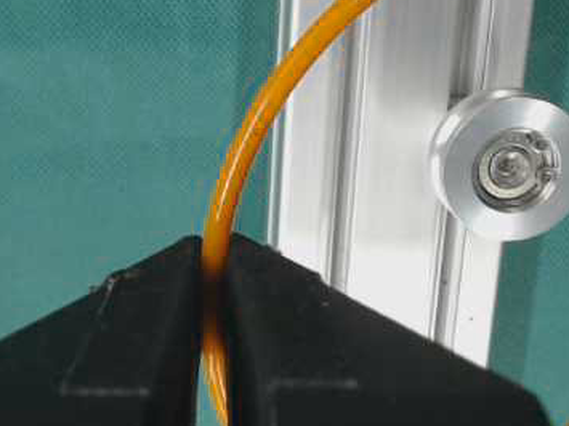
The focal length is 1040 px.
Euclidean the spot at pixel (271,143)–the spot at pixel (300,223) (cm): 3.0
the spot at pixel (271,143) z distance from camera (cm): 29.2
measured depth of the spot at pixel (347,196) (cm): 27.4
